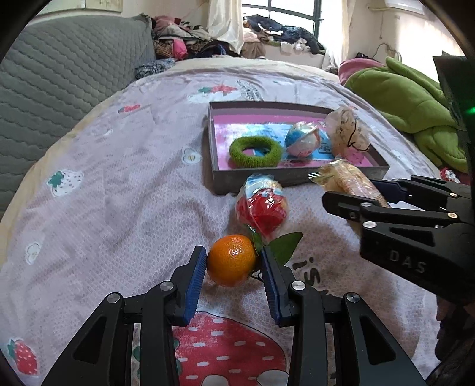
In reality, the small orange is 1.2 inches wide.
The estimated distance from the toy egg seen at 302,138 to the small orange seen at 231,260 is 7.8 inches.
